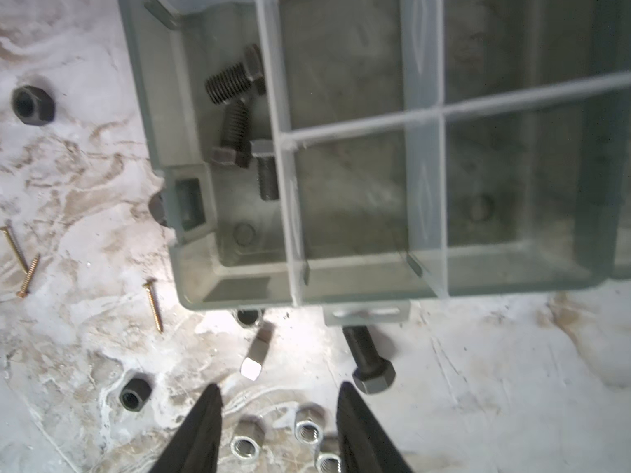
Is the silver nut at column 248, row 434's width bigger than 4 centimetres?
no
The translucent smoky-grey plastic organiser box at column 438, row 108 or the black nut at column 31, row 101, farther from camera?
the black nut
